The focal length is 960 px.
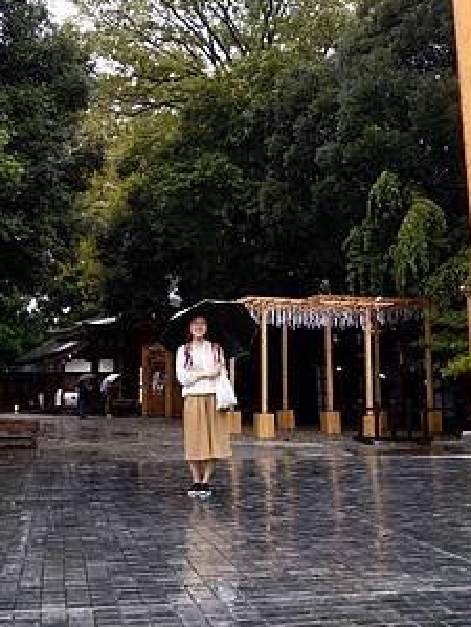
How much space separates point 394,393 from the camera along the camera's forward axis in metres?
22.3

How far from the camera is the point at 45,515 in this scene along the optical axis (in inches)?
324

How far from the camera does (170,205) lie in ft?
83.0

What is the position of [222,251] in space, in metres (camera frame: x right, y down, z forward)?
(-0.34, -1.66, 25.68)

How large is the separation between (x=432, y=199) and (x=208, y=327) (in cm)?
1145

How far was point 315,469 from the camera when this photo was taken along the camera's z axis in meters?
12.4

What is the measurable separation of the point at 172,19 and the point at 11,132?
1420 cm

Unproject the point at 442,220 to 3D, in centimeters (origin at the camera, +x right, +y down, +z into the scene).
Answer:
(401, -182, 1873)

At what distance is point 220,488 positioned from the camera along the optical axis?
1012 cm

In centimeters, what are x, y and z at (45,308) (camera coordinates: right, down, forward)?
(-958, -29, 4843)

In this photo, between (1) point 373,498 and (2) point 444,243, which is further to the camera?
(2) point 444,243

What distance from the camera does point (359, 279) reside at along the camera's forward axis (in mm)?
20387

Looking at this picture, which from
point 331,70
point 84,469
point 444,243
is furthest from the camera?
point 331,70

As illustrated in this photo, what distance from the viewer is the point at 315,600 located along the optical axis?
5.15 m

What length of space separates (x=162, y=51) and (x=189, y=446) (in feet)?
80.4

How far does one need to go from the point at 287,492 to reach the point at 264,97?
54.9 ft

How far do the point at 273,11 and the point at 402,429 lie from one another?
15.3 metres

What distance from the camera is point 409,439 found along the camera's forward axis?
1753 cm

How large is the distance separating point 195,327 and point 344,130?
12.4 meters

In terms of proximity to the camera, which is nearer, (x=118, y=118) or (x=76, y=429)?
(x=76, y=429)

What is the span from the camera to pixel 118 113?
32314mm

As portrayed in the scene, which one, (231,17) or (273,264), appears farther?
(231,17)

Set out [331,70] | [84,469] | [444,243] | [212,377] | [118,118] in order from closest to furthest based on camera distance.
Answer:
[212,377], [84,469], [444,243], [331,70], [118,118]
